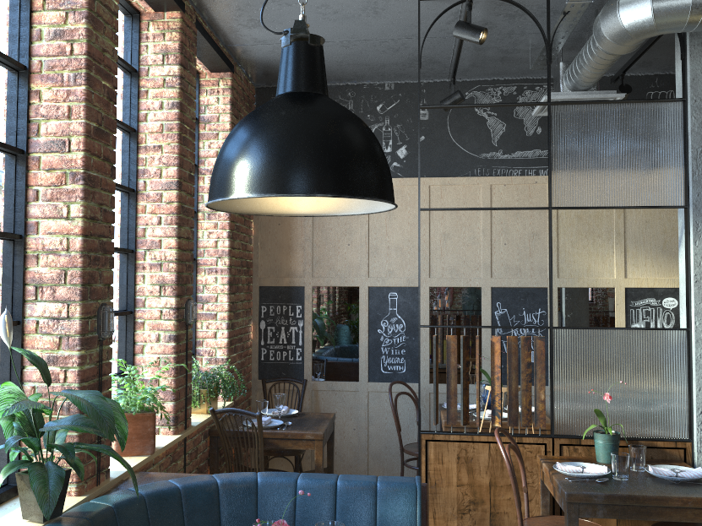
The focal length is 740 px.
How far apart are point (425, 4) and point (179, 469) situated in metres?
3.05

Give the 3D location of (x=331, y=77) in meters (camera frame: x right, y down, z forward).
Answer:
(-0.16, -1.49, 5.95)

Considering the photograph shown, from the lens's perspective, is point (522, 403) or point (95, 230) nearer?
point (95, 230)

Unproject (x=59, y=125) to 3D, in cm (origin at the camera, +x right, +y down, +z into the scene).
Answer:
(-117, -55, 292)

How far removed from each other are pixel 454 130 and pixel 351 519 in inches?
146

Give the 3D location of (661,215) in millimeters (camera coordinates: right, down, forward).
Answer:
(2388, -366, 5882)

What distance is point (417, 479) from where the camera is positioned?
10.6ft

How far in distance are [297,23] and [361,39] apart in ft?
10.4

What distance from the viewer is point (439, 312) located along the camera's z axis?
236 inches

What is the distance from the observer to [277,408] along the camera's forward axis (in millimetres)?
4980

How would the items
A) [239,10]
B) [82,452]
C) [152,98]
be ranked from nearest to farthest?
[82,452] < [152,98] < [239,10]

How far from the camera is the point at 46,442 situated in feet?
8.43

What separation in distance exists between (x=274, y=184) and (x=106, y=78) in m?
1.66

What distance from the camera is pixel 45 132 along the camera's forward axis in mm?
2923

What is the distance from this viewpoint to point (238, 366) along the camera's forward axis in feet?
18.4

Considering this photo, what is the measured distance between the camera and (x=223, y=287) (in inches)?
209

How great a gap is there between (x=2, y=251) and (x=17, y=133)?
0.48 meters

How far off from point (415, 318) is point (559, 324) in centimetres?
111

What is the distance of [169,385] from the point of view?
13.4ft

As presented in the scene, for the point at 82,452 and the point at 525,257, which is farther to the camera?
the point at 525,257

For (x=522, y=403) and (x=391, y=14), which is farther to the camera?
(x=391, y=14)

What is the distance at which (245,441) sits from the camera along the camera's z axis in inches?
175

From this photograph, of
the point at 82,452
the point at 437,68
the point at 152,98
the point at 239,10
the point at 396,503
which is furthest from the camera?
the point at 437,68
